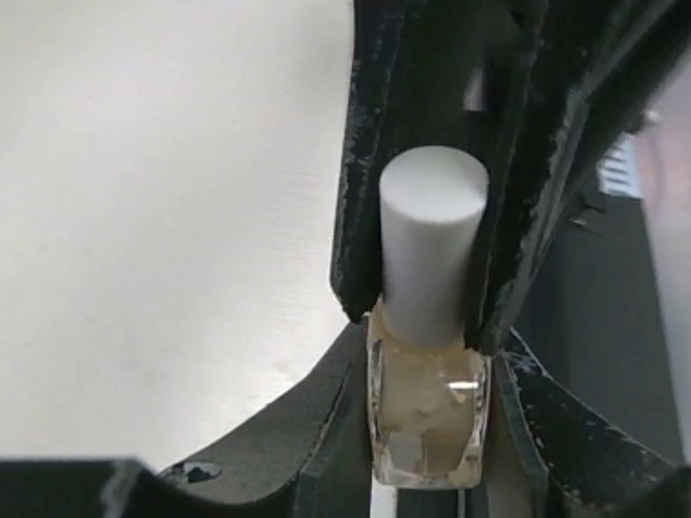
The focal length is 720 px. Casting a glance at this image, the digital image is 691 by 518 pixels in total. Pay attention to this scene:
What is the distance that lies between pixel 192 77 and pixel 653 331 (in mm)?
352

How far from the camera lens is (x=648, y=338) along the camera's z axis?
426mm

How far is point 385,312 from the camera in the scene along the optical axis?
116 mm

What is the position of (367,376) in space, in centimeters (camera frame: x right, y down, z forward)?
(0.4, 1.9, 11.8)

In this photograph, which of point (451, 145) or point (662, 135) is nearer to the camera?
point (451, 145)

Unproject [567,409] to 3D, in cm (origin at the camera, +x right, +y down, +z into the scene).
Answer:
(3.1, 2.1, 9.5)

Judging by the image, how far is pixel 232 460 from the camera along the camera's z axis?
8.2 centimetres

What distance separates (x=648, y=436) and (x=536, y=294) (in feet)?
0.349

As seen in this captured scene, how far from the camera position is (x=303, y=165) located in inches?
18.81

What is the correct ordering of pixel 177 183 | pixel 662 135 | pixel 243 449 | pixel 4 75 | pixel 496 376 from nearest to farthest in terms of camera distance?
pixel 243 449 → pixel 496 376 → pixel 177 183 → pixel 4 75 → pixel 662 135

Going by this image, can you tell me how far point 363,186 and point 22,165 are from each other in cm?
40.7

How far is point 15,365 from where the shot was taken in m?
0.390

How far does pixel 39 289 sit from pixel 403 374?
1.134ft

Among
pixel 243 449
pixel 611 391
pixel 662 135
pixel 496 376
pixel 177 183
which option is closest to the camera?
pixel 243 449

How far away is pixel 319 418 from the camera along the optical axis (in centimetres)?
9.6

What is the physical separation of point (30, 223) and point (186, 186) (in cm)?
8.9

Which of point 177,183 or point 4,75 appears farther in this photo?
point 4,75

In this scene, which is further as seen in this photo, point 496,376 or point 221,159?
point 221,159

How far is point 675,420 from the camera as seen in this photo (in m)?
0.399

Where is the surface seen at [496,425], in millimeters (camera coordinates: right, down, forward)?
(23, 26, 108)

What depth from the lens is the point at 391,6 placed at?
0.095m

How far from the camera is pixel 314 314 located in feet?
1.381

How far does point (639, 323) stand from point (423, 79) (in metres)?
0.381
